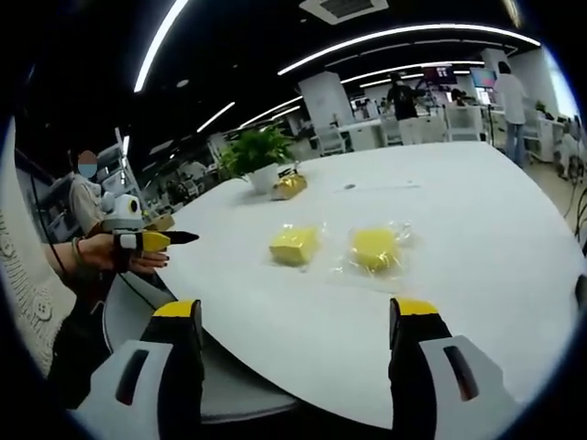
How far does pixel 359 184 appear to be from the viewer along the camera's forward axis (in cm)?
65.0

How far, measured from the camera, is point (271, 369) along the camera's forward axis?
19.7cm

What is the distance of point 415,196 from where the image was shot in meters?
0.45

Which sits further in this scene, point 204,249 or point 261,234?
point 204,249

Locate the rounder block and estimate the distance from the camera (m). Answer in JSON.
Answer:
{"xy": [374, 248], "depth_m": 0.296}

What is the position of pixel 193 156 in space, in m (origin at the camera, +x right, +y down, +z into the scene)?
(-3.165, -1.901, 5.268)

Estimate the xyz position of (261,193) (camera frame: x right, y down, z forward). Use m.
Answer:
(-0.170, -0.118, 0.978)

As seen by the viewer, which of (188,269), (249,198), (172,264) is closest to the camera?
(188,269)

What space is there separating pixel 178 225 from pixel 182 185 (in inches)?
190.76

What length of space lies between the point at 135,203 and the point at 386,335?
45.6 centimetres

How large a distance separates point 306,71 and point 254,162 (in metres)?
5.36

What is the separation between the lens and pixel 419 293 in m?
0.22

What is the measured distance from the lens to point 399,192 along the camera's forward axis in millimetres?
499

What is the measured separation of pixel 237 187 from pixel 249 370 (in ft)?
4.59

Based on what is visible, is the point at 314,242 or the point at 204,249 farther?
the point at 204,249

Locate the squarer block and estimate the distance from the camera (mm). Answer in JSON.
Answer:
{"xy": [293, 245], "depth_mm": 379}

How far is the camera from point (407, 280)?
0.816 feet

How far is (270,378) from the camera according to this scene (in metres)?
0.18

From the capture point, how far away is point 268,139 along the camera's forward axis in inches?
33.47
